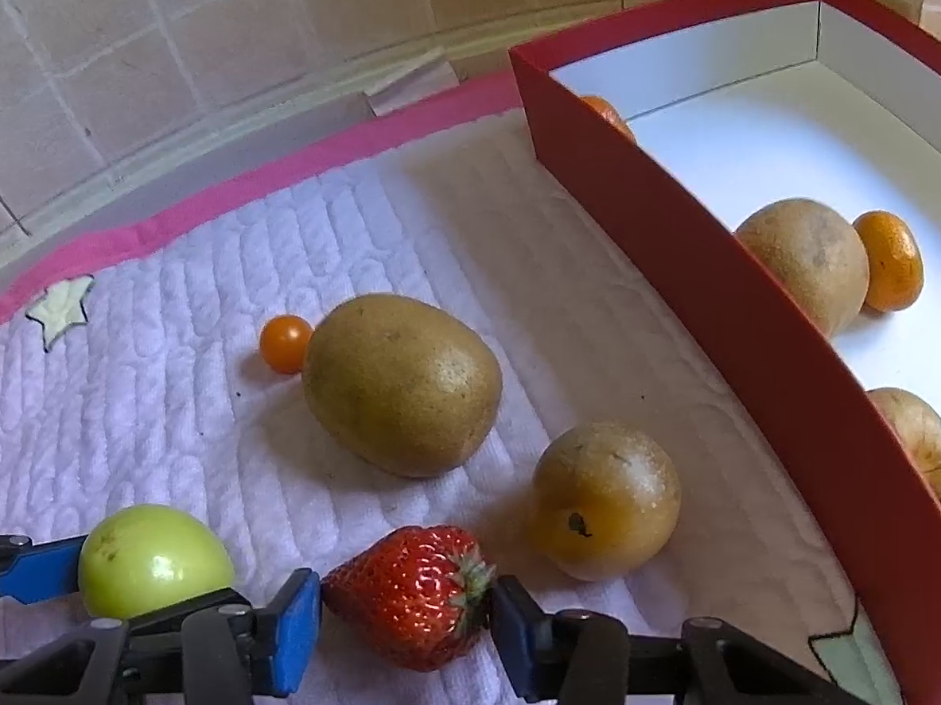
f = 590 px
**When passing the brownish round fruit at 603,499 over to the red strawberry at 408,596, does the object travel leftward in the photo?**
Yes.

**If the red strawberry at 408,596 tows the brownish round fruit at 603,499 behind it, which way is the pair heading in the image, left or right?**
Left.

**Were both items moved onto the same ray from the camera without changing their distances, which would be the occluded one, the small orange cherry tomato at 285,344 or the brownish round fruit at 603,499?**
The small orange cherry tomato.

